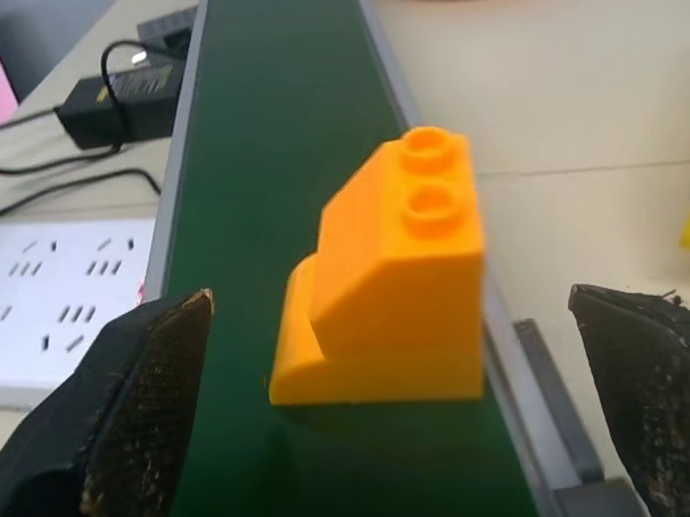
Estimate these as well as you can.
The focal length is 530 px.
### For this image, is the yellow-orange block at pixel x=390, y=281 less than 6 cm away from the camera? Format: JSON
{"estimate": false}

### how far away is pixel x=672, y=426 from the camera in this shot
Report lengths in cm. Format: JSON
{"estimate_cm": 7.1}

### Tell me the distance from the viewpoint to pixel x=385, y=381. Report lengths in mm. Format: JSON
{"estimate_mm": 107}

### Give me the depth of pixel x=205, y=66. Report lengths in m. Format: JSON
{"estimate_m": 0.268}

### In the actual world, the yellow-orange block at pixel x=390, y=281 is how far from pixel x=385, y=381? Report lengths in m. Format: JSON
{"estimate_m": 0.032}

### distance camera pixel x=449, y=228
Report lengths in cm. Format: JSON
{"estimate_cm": 7.8}

